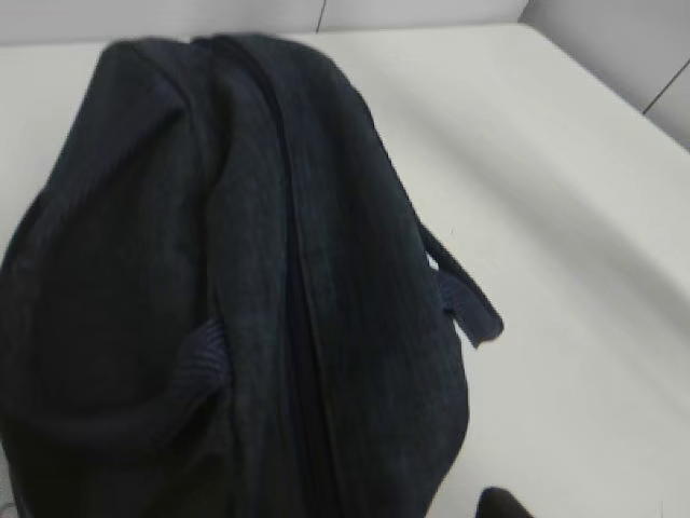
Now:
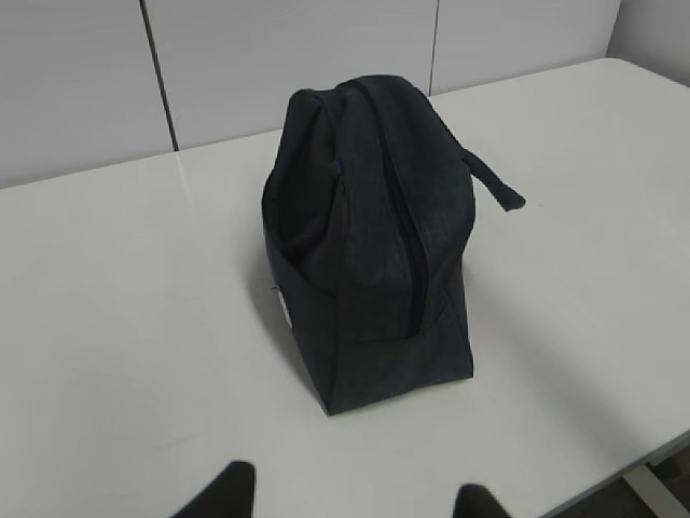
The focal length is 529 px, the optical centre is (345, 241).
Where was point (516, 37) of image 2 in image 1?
[373, 30]
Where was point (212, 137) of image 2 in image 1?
out of view
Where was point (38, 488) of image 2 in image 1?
out of view
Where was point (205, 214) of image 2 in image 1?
out of view
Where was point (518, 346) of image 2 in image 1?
out of view
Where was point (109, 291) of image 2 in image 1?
out of view
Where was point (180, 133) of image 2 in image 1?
out of view
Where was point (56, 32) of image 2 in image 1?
out of view
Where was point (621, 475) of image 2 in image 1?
out of view
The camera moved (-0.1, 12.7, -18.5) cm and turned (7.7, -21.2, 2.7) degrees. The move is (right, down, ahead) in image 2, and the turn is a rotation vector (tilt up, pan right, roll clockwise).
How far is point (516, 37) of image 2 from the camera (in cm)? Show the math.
Match in image 1: (373, 30)
Lens distortion: small
Without the rotation = (373, 30) rotated by (-7.7, 21.2, -2.7) degrees = (568, 89)
Shift in x = 568 - 516 = 52 px
Pixels from centre = 568 - 345 = 223 px
Depth = (focal length × move right - pixels from centre × move ahead) / shift = (529 × (-0.1) - 223 × (-18.5)) / 52 = (-52.9 - (-4125.5)) / 52 = 4072.6 / 52 = 78.3 cm
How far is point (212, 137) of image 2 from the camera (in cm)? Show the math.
Match in image 1: out of view, so can't triangulate
Depth by eye ≈ 67.7 cm
